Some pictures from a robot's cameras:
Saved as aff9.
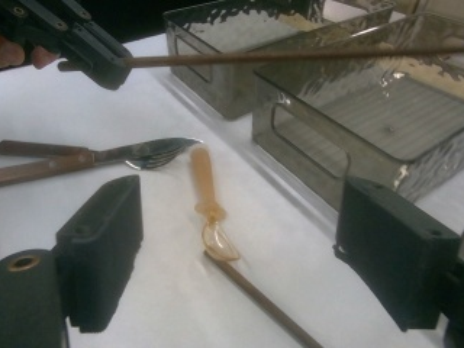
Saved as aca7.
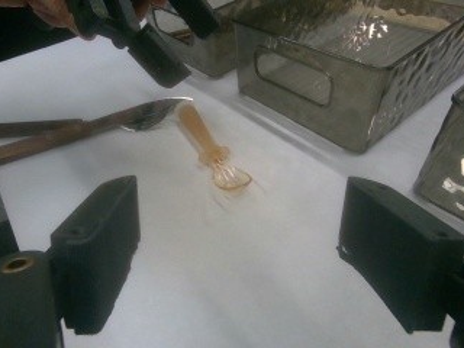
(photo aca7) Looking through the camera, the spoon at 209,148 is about 27.7 cm away.
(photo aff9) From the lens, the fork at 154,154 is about 30.7 cm away.
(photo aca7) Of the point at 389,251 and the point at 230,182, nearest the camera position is the point at 389,251.
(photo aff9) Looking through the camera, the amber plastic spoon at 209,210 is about 25.7 cm away.
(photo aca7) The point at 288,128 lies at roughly 29.4 cm from the camera.
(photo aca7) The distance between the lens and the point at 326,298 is 18.4 cm.
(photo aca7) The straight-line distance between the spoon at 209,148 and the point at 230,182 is 4.3 cm.
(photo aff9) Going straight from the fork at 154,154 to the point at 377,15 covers 32.4 cm.
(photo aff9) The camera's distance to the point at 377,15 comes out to 39.9 cm.
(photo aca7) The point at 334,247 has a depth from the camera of 20.7 cm.
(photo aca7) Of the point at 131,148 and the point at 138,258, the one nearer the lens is the point at 138,258.
